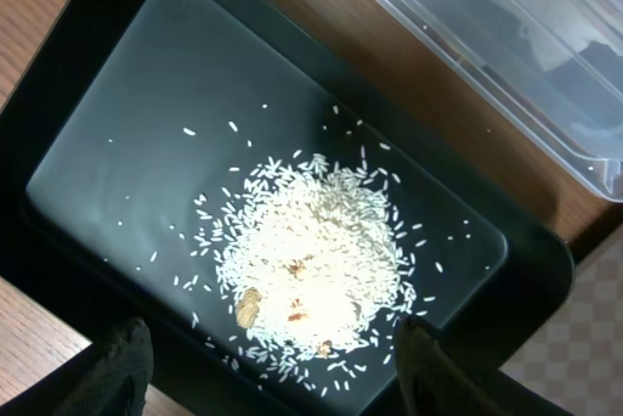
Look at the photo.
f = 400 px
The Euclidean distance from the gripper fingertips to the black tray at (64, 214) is 18.4 cm.
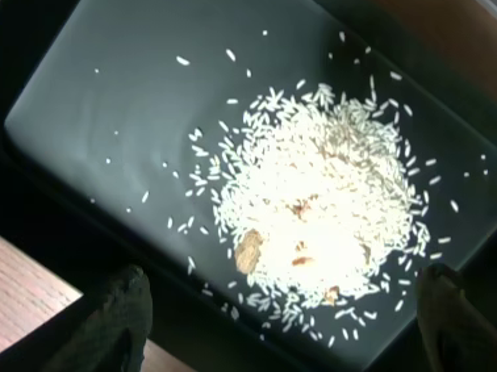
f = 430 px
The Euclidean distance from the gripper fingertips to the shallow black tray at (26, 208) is 18.1 cm.
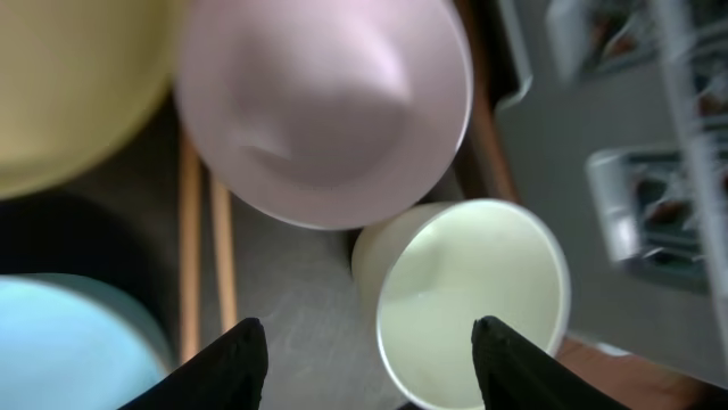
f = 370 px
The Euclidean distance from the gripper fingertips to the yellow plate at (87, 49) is 18.5 cm.
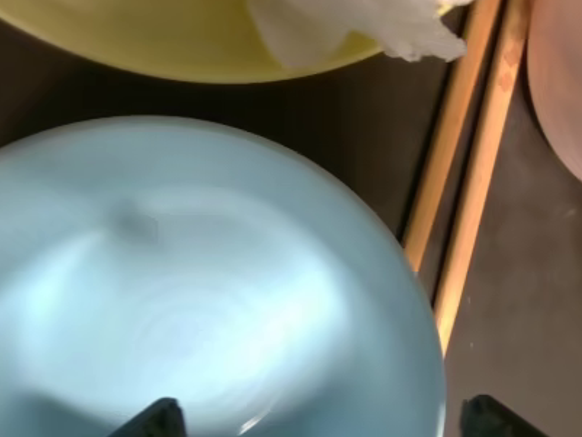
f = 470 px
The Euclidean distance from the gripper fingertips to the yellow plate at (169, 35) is 10.1 cm.
